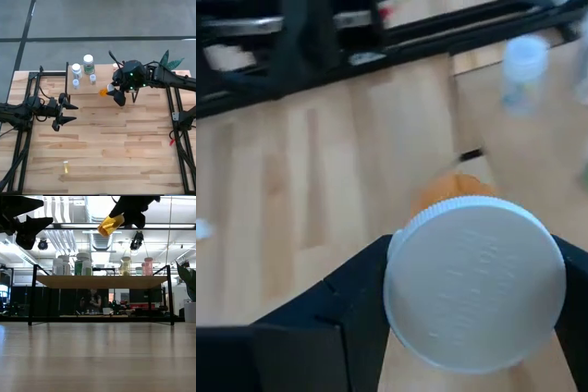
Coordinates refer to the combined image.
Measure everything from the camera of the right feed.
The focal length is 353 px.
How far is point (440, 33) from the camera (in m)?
0.587
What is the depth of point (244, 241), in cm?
44.3
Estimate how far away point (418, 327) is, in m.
0.086
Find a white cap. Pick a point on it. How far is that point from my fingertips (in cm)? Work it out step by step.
Where the fingertips would meet: at (477, 252), depth ≈ 10.9 cm
White cap: at (472, 277), depth ≈ 8.4 cm
Forward = object depth − fingertip depth = 8.4 − 10.9 = -2.5 cm
Right of the fingertips ≈ -0.4 cm
Down from the fingertips ≈ 0.2 cm
Total distance = √(forward² + right² + down²) = √((-2.5)² + (-0.4)² + 0.2²) = 2.5 cm
